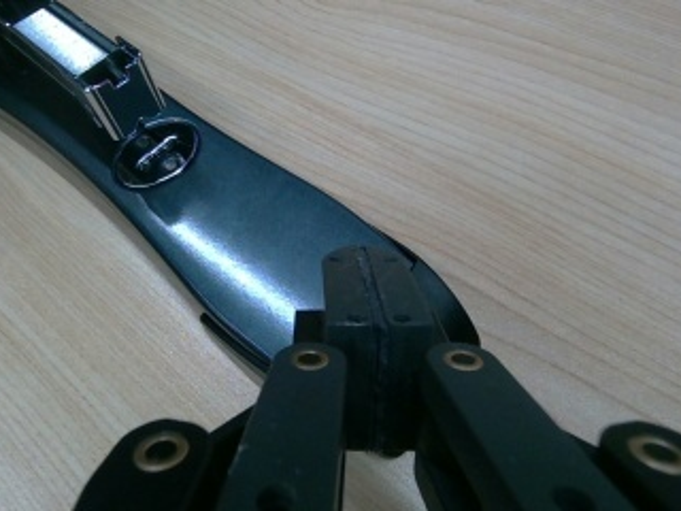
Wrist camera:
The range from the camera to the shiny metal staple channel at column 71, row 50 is 0.122 m.
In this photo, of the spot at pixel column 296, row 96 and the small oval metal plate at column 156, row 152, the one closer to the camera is the small oval metal plate at column 156, row 152.
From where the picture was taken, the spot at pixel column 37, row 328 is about 0.129 m away.
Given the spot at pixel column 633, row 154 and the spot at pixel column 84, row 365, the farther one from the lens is the spot at pixel column 633, row 154.
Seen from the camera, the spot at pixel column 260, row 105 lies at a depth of 0.170 m.
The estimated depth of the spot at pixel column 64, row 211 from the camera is 0.149 m.
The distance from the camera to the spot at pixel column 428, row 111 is 0.166 m.
